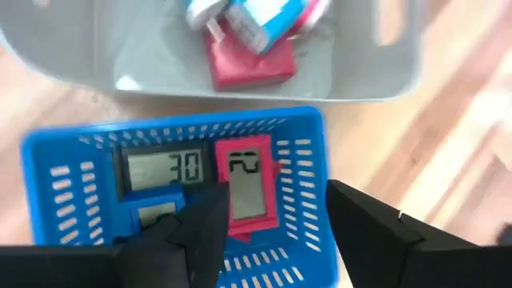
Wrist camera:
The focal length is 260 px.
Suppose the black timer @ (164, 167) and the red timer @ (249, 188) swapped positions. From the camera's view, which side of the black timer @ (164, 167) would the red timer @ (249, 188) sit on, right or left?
left
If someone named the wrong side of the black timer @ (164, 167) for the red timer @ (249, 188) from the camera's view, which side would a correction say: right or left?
right
